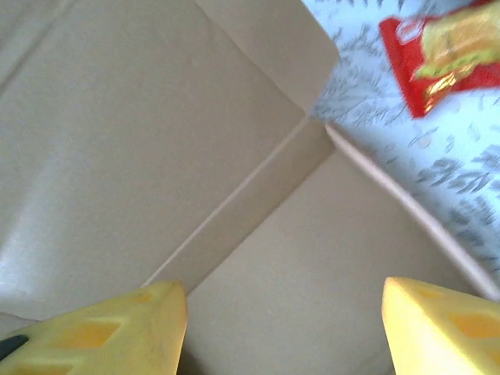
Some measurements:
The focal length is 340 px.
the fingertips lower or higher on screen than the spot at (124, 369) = higher
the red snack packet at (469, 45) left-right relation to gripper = right
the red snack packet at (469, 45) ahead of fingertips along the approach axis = 17.5 cm
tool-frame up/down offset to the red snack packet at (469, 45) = 4.9 cm up
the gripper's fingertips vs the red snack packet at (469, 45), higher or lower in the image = lower
